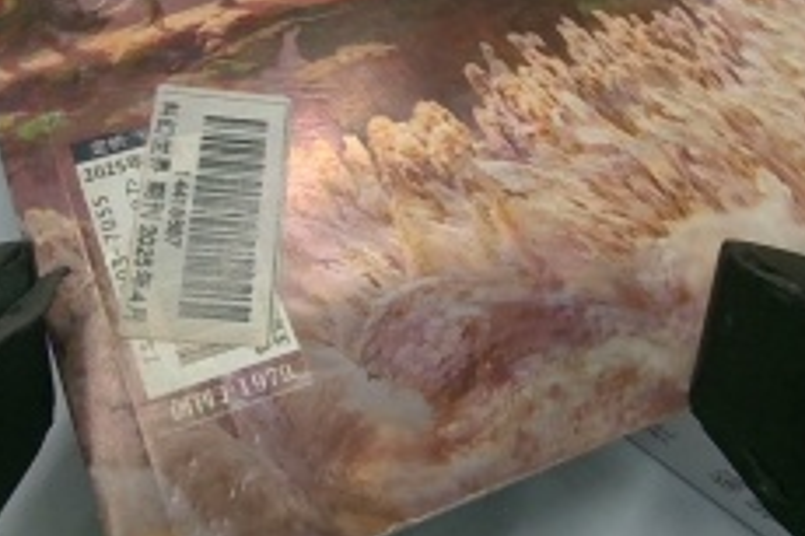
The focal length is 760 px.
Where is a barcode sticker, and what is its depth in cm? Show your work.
Position in the image: (204, 246)
Edges: (138, 211), (277, 222)
Size in the image = √((277 − 138)² + (222 − 211)²) = 139 px
Real size ≈ 1.9 cm
Depth = focal length × real size / size in the image = 760 × 1.9 / 139 = 10.4 cm
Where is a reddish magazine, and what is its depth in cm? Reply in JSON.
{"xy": [404, 106], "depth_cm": 11.0}
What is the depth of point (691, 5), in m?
0.127
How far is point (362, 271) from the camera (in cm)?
9.9
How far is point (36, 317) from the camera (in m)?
0.084
